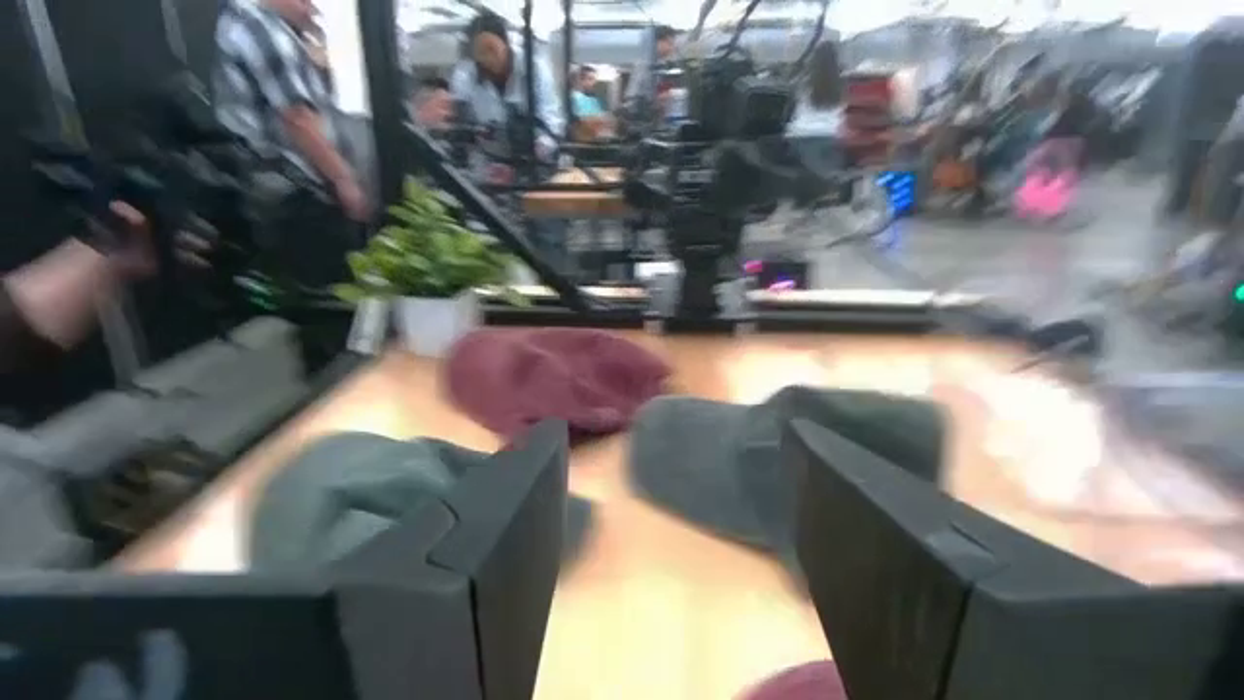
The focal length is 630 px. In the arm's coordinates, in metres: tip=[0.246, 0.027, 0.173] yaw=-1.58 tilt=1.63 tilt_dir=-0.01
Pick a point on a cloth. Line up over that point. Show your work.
Cloth: at (576, 376)
Where the gripper would land: below the image
Gap right in the image ≈ -0.049 m
Gap up in the image ≈ 0.397 m
Image right, in the arm's axes = (cos(yaw), sin(yaw)) = (cos(-1.58), sin(-1.58)) = (-0.009, -1.000)
Image up, in the arm's axes = (-sin(yaw), cos(yaw)) = (1.000, -0.009)
Move = gap right · image right + gap up · image up = -0.049 · (-0.009, -1.000) + 0.397 · (1.000, -0.009) = (0.397, 0.045) m
New position = tip + move = (0.246, 0.027) + (0.397, 0.045) = (0.643, 0.072) m
Distance to move = √(0.397² + 0.045²) = 0.400 m
Lined up before the move (within 0.02 m)? 0.400 ≥ 0.02, so no
